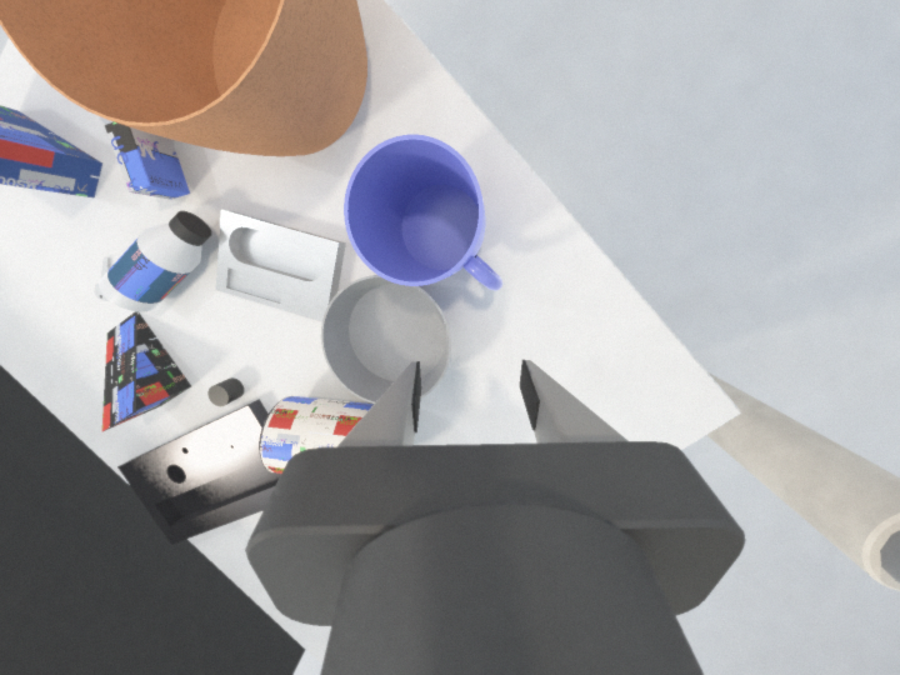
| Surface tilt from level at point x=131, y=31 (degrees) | 81° |
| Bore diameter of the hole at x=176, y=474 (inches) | 1 inch |
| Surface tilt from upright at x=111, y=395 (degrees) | 59° |
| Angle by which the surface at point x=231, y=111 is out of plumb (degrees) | 2° |
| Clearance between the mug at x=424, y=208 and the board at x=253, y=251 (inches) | 2 inches |
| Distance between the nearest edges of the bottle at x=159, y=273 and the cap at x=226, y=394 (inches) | 4 inches |
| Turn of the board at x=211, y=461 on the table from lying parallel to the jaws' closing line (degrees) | 25° |
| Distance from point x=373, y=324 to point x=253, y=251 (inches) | 6 inches |
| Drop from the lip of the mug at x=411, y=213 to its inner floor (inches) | 4 inches |
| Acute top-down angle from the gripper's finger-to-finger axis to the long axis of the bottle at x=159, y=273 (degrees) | 36° |
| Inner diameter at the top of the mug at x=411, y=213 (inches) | 3 inches |
